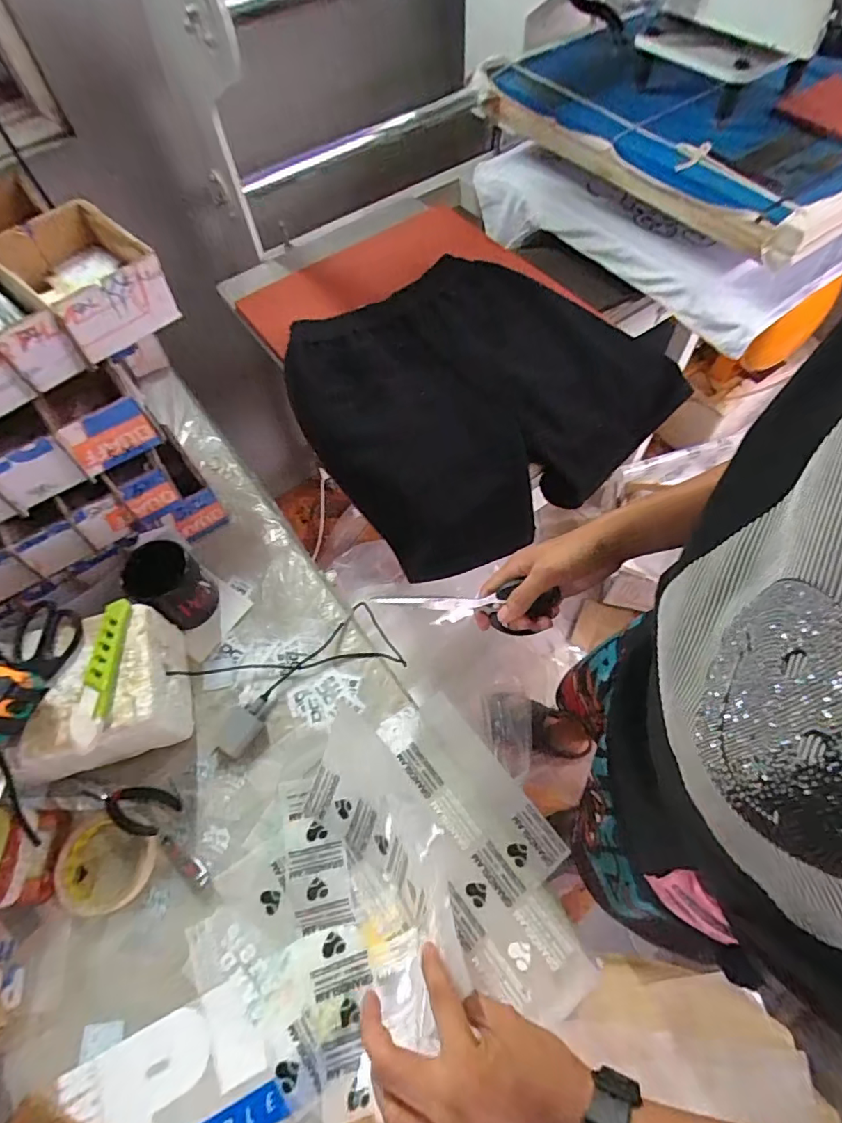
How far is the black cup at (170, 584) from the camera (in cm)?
66.3
